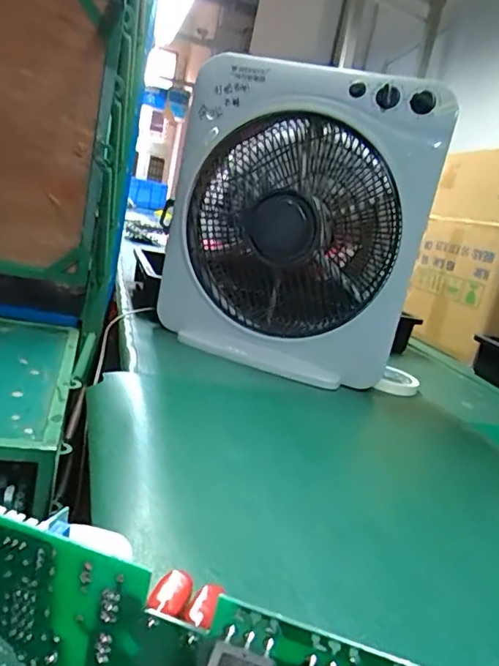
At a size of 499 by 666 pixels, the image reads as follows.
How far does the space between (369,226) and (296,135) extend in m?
0.157

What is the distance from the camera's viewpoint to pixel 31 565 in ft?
0.514

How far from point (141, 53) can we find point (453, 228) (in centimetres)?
70.0

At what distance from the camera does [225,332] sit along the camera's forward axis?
803 mm

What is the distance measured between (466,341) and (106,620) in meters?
0.988

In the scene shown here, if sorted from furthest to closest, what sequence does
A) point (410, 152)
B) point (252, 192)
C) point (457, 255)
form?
point (457, 255) > point (252, 192) > point (410, 152)

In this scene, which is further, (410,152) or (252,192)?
(252,192)

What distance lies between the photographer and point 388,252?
0.698 metres

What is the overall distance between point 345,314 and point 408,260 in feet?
0.386

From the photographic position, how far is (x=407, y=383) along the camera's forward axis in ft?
2.689

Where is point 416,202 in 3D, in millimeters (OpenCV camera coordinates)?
(207, -162, 657)

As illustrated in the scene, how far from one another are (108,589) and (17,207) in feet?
3.294

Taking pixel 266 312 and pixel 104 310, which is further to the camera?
pixel 104 310

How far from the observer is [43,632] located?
6.40 inches

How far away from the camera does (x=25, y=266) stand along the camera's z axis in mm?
1068

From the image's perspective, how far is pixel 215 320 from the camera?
806 millimetres

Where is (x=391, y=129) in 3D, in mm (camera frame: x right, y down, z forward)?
(177, -254, 662)

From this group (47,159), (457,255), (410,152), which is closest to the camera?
(410,152)

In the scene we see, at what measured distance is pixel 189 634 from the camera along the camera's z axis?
15.0 cm

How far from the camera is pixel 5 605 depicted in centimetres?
16.3

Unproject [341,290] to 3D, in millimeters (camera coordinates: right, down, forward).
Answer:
(129, -59, 746)

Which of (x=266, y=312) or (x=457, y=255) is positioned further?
(x=457, y=255)

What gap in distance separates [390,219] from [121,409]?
1.359ft
